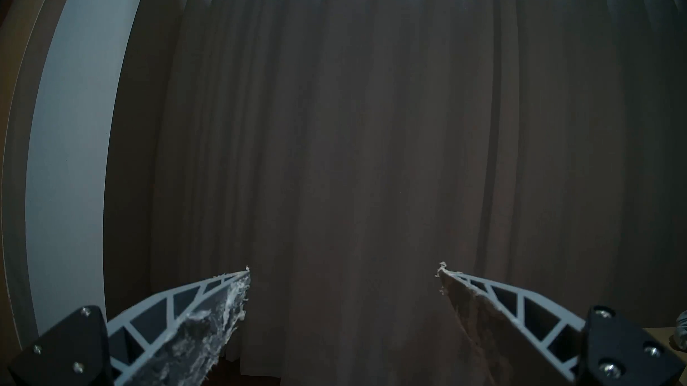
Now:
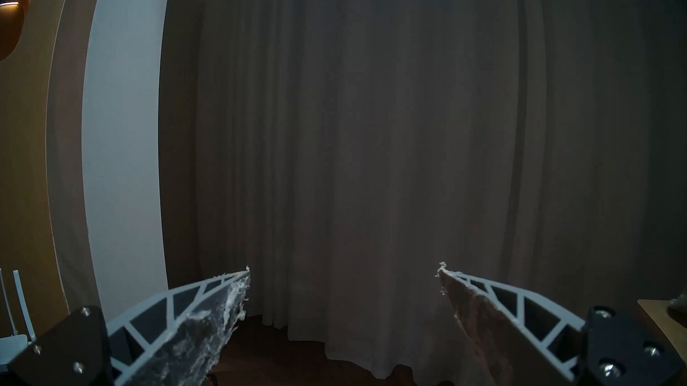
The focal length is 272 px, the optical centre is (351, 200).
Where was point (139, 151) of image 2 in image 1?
[87, 147]
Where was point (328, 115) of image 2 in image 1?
[299, 133]
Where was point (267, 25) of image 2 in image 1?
[244, 39]
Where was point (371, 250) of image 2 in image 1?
[335, 276]
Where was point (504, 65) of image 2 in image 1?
[478, 92]
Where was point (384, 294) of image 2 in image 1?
[348, 326]
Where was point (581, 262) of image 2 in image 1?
[554, 293]
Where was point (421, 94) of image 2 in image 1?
[394, 117]
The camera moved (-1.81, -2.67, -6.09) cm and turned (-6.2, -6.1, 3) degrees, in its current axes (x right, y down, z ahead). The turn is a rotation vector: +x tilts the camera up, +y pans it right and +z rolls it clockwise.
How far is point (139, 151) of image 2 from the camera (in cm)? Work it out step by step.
In image 1: (87, 147)
Lens distortion: too large to triangulate
Depth ≈ 65.7 cm
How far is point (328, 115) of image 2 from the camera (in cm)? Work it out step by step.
In image 1: (299, 133)
Lens distortion: small
With the camera's turn undone = (299, 133) rotated by (6.2, 6.1, -3) degrees = (323, 104)
Parallax in y = 104 − 115 = -11 px
Pixels from centre = 104 − 200 = -96 px
Depth = (focal length × move down − pixels from centre × move ahead) ÷ parallax = (272 × (-2.67) − (-96) × (-6.09)) ÷ (-11) = (-726.24 − 584.64) ÷ (-11) = -1310.88 ÷ (-11) = 119.2 cm
